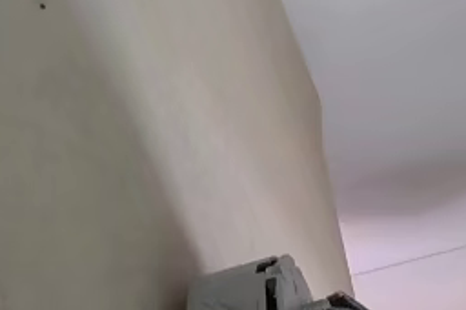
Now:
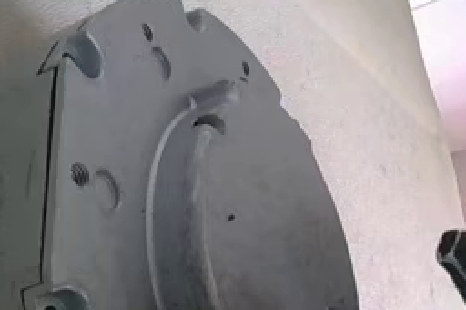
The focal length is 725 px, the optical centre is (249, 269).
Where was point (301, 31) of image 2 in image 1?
hidden
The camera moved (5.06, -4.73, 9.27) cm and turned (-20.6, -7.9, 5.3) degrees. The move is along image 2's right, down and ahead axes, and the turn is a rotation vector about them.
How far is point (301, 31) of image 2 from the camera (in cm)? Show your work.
Match in image 1: hidden, so can't triangulate
Estimated depth ~ 29.7 cm
